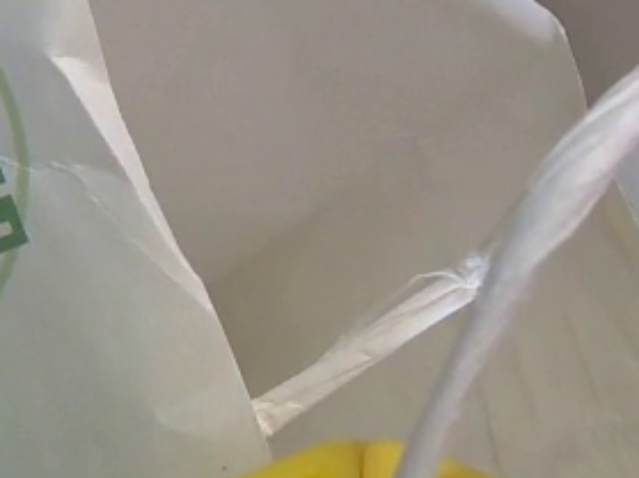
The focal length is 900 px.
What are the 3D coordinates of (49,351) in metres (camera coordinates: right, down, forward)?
(-0.031, 0.012, 0.104)

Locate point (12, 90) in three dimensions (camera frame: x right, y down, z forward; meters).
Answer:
(-0.035, -0.017, 0.104)

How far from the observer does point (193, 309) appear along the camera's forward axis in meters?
0.099

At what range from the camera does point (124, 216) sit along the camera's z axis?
3.92 inches

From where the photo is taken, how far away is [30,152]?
10.3 centimetres

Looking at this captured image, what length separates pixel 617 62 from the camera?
0.720 metres

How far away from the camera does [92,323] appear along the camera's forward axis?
0.333 feet

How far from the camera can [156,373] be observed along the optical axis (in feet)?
0.325

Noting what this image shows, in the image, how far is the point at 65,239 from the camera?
10.2cm

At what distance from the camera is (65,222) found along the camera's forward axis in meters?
0.102

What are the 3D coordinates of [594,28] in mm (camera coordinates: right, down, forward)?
(226, -173, 720)

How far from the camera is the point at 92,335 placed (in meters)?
0.102
